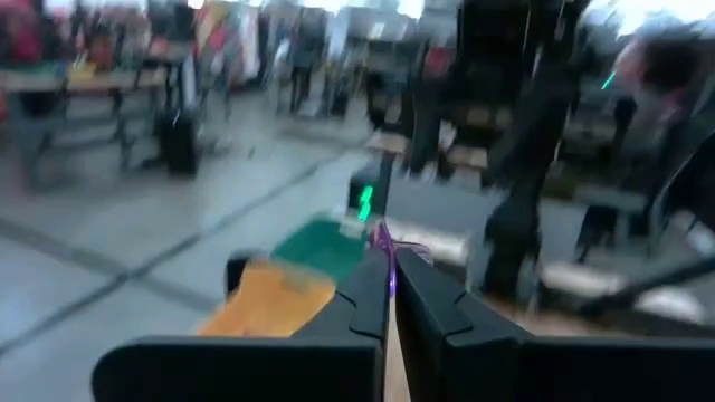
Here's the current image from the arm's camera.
what depth is the point at x=209, y=235 at
In cm, please. Round it.

236 centimeters

From where the camera sits, does the point at x=27, y=60 lie nearer than the point at x=293, y=287? Yes or no?

no

Estimate depth: the point at x=131, y=169. In cm, please. Round it.

333 centimeters

